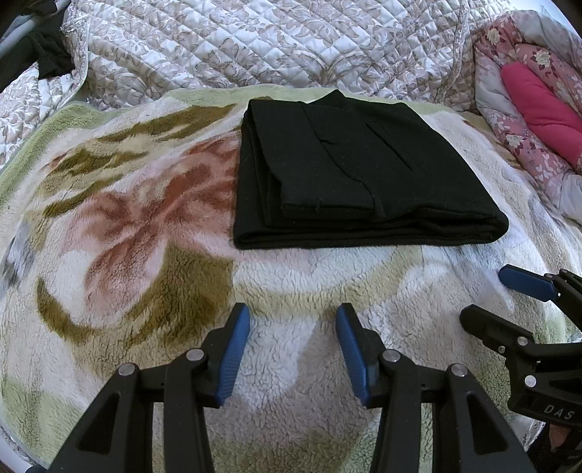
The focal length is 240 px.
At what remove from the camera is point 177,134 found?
0.245 m

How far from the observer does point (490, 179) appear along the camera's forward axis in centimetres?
22.6

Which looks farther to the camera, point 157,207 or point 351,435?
point 157,207

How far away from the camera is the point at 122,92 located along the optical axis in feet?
0.986

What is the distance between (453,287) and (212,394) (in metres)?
0.152

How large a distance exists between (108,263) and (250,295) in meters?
0.113

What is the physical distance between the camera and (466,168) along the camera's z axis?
0.183 meters

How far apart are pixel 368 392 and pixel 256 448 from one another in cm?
6.2

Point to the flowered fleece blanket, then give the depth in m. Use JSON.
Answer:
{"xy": [113, 229], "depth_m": 0.159}

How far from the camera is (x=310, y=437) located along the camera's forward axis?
3.13 inches

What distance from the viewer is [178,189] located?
0.175 meters

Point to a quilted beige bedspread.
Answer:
(256, 39)

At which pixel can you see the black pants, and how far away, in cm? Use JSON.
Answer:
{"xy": [357, 175], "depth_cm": 15.0}

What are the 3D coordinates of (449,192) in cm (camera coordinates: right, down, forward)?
(12.0, -3.5, 15.1)

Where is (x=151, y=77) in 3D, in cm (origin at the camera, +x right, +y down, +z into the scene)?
(-24.3, -28.1, 29.6)

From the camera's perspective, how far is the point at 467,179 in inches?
6.76

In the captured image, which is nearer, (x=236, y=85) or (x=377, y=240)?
(x=377, y=240)

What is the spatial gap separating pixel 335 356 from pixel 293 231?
72 mm

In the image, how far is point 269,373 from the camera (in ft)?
0.323

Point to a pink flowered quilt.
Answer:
(539,109)
